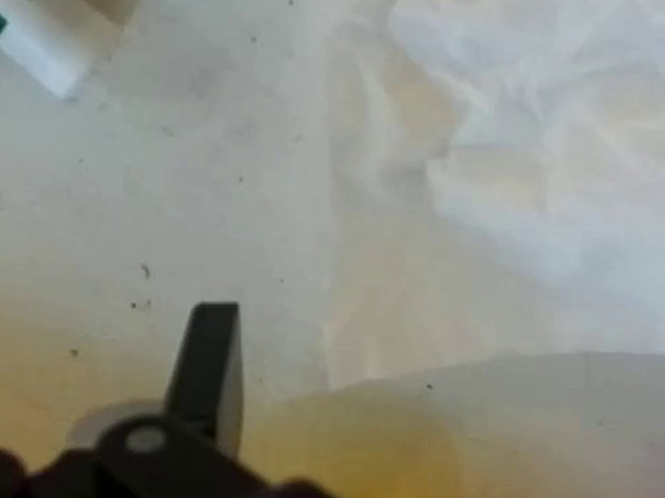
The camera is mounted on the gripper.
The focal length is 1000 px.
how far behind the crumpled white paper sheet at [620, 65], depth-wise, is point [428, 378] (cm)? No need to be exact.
4
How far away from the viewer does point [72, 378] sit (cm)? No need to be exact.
23
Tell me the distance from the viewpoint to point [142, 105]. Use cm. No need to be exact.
21
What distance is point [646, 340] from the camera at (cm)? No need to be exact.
22
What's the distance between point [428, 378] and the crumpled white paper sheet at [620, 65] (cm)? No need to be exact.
8
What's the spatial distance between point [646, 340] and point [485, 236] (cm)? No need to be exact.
4
